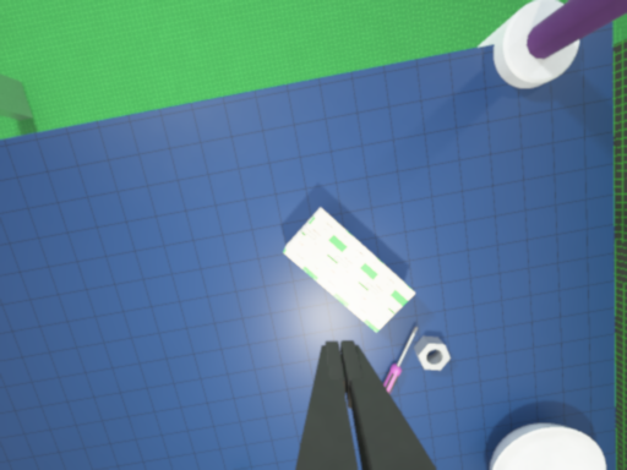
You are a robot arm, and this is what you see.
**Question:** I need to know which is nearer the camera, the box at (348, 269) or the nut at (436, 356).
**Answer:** The box.

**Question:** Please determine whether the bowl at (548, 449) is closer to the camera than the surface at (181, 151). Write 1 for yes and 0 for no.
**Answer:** 0

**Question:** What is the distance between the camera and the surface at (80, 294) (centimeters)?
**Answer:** 37.9 cm.

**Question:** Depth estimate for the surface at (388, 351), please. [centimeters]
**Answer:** 39.6 cm.

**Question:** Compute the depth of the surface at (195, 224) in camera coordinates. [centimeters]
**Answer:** 36.5 cm.

